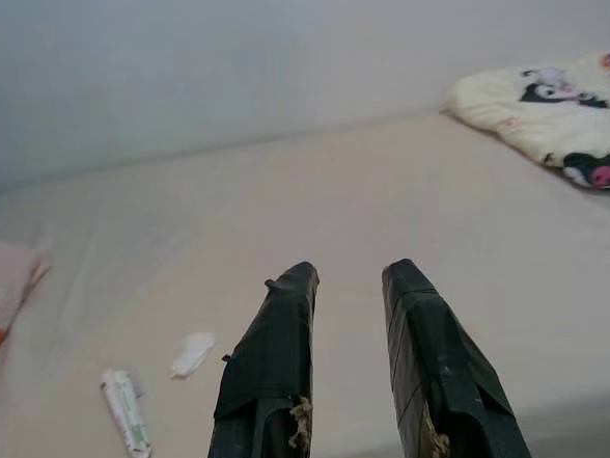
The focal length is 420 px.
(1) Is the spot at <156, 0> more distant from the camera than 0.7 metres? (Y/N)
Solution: Y
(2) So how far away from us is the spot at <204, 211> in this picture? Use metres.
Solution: 0.853 metres
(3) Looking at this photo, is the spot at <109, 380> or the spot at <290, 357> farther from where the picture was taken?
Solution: The spot at <109, 380>
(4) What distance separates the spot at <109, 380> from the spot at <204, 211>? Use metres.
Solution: 0.395 metres
